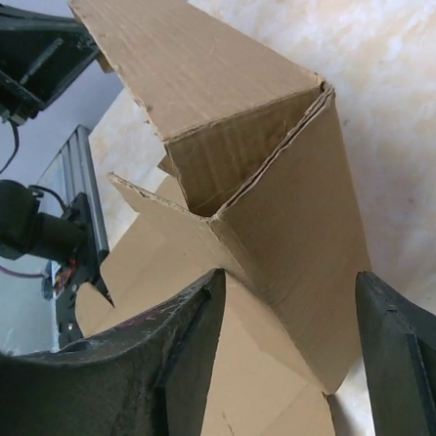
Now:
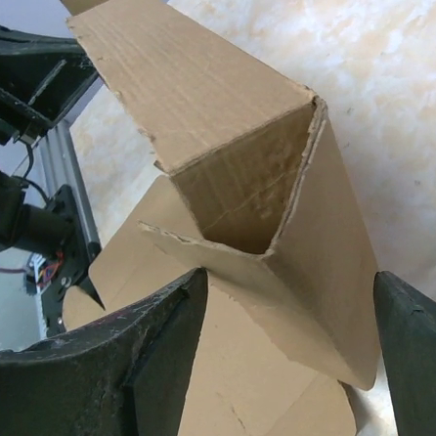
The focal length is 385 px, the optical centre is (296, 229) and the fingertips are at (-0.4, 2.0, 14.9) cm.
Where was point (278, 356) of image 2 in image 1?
[267, 360]
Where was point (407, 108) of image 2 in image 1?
[403, 119]
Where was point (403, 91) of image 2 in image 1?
[400, 102]
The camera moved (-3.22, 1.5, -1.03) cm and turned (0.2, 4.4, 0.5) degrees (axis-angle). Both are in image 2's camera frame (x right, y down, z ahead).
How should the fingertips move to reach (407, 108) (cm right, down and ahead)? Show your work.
Same point in image 1: (403, 119)
Lens distortion: small
With the camera's turn undone = (403, 119) rotated by (-0.2, -4.4, -0.5) degrees = (371, 122)
Shift in x = 371 - 407 = -36 px
Pixels from centre = 371 - 296 = 75 px
Depth = (focal length · move right - pixels from centre · move ahead) / shift = (385 · (-3.22) - 75 · (-1.03)) / (-36) = (-1239.7 - (-77.25)) / (-36) = -1162.45 / (-36) = 32.3 cm
Right of the camera ≈ 9.4 cm
Down from the camera ≈ -10.3 cm
From the fingertips = (right, down, depth) - fingertips = (9.4, -10.3, 32.3) - (-0.4, 2.0, 14.9) = (9.8, -12.3, 17.4) cm
Between the fingers? no
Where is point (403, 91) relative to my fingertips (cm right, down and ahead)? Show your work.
Same point in image 1: (400, 102)
Lens distortion: small
With the camera's turn undone = (400, 102) rotated by (-0.2, -4.4, -0.5) degrees = (368, 105)
Shift in x = 368 - 403 = -35 px
Pixels from centre = 368 - 296 = 72 px
Depth = (focal length · move right - pixels from centre · move ahead) / shift = (385 · (-3.22) - 72 · (-1.03)) / (-35) = (-1239.7 - (-74.16)) / (-35) = -1165.54 / (-35) = 33.3 cm
Right of the camera ≈ 9.4 cm
Down from the camera ≈ -12.1 cm
From the fingertips = (right, down, depth) - fingertips = (9.4, -12.1, 33.3) - (-0.4, 2.0, 14.9) = (9.8, -14.1, 18.4) cm
Between the fingers? no
